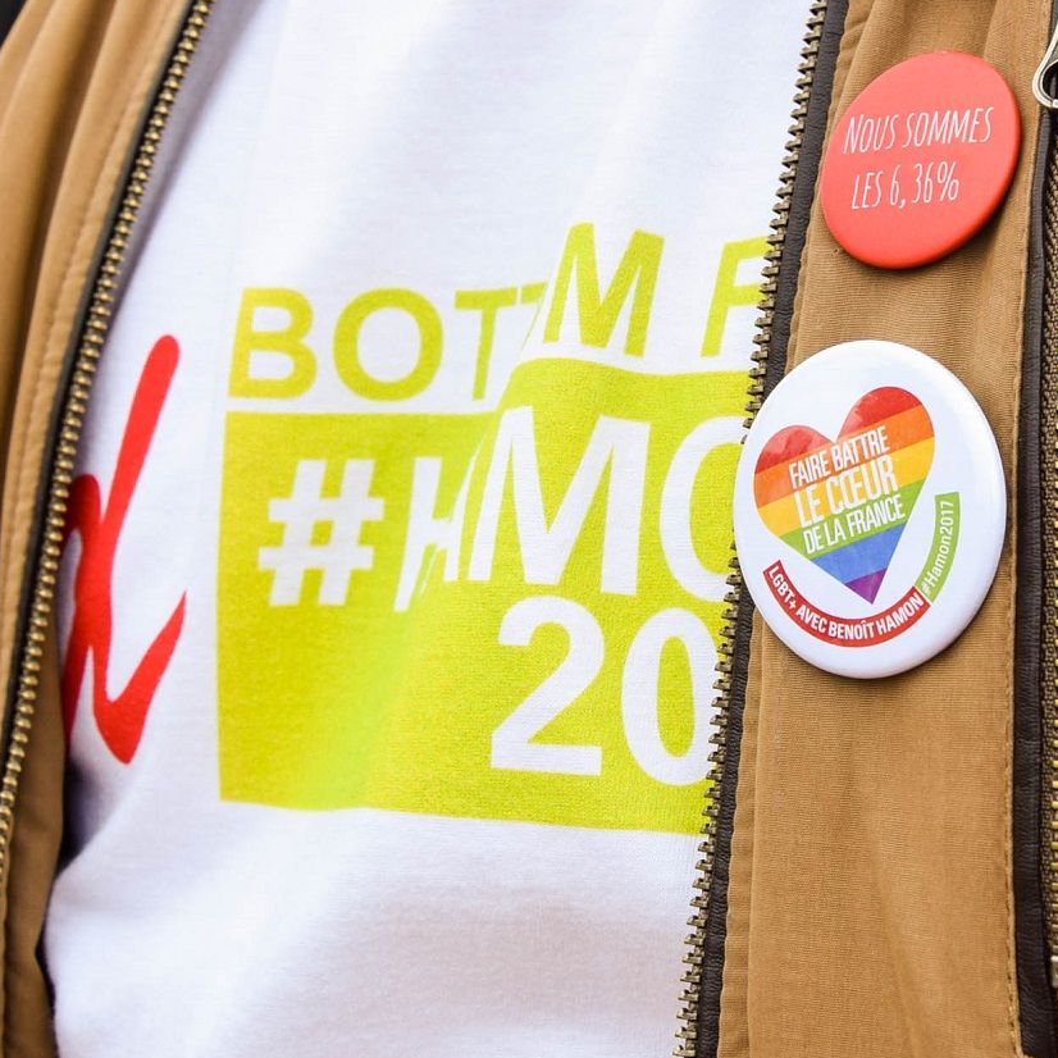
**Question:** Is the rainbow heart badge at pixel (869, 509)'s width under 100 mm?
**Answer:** Yep.

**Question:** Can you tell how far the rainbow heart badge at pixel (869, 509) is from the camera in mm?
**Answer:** 331

